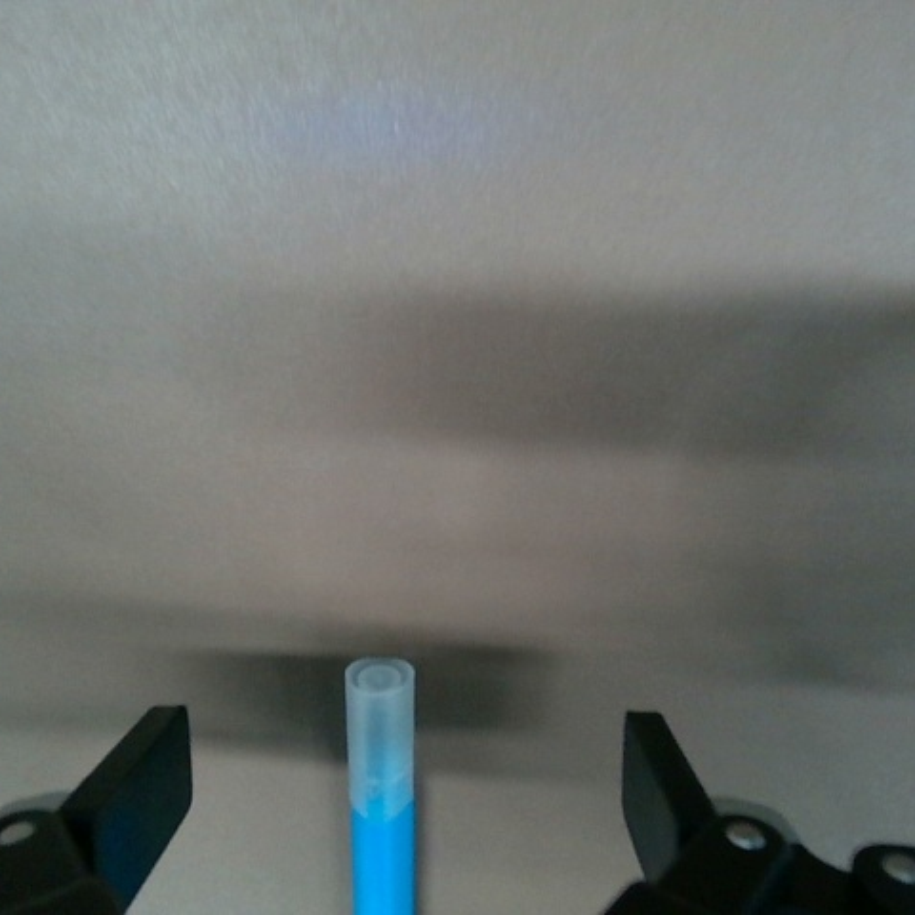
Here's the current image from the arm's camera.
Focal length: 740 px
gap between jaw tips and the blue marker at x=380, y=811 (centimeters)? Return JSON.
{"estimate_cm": 2.5}
